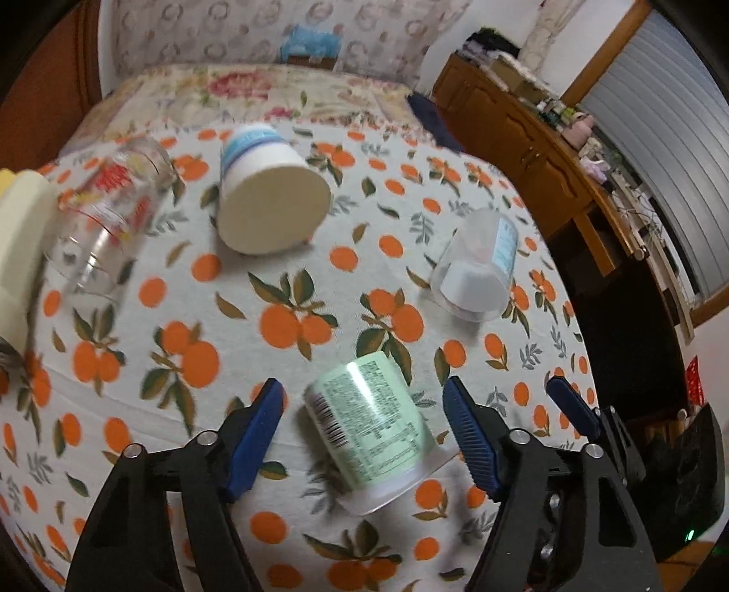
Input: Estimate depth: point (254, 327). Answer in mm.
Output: Roughly 158 mm.
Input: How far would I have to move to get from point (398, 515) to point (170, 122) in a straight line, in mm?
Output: It's about 956 mm.
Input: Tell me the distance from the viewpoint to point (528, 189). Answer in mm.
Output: Somewhere near 1125 mm.
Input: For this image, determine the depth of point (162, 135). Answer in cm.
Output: Approximately 19.1 cm.
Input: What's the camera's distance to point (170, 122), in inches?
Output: Looks like 20.4 in.
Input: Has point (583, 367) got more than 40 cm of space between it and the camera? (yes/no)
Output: no
